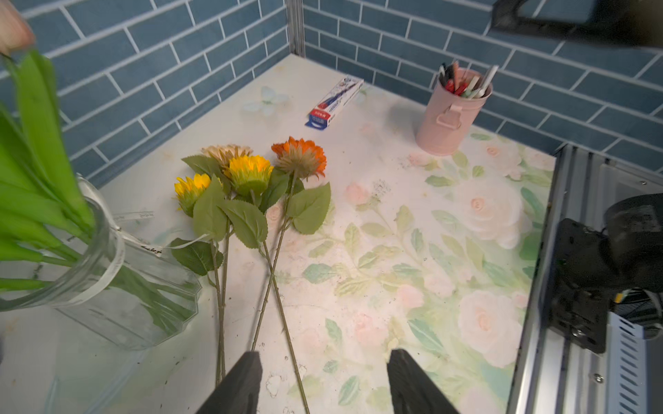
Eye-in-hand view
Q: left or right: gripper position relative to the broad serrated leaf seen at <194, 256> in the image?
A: right
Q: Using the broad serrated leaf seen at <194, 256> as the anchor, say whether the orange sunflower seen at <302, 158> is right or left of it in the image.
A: right
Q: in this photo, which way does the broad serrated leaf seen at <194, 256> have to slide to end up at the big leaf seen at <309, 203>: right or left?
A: right
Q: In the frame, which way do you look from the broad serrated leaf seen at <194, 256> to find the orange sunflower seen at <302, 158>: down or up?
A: up
